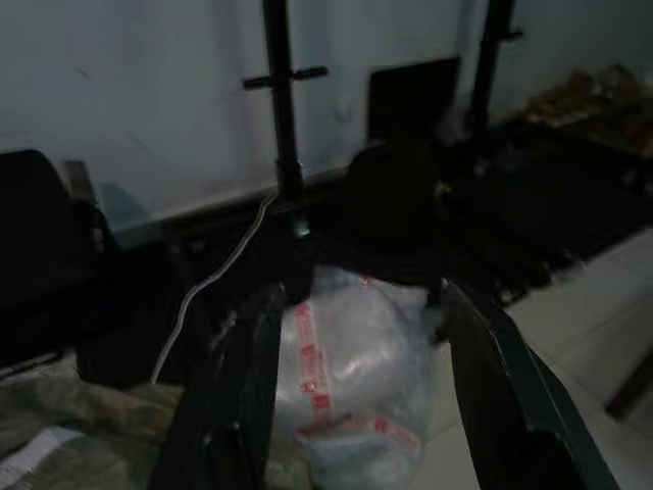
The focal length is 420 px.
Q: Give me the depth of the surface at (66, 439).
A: 520 millimeters or so.
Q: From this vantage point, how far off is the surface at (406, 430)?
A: The surface at (406, 430) sits about 901 millimeters away.
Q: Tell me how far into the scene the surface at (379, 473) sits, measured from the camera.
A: That's 845 millimeters.
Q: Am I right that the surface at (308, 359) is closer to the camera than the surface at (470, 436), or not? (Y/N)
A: N
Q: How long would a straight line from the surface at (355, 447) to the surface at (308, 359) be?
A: My estimate is 196 millimeters.
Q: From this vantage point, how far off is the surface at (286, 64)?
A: Its depth is about 1231 millimeters.
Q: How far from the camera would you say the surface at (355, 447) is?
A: The surface at (355, 447) sits about 831 millimeters away.
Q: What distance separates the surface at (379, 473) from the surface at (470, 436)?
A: Estimated: 866 millimeters.
